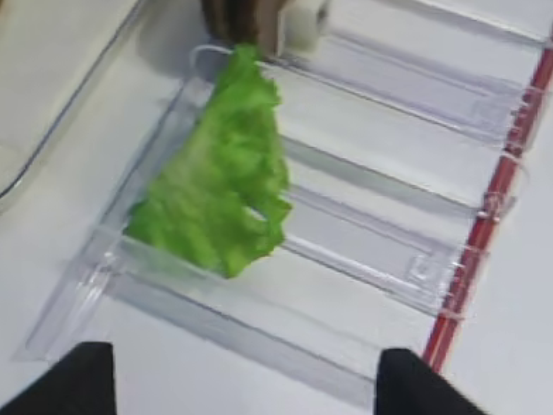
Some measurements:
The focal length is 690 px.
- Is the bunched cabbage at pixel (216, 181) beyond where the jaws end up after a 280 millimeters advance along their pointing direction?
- no
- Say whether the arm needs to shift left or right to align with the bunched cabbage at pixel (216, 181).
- left
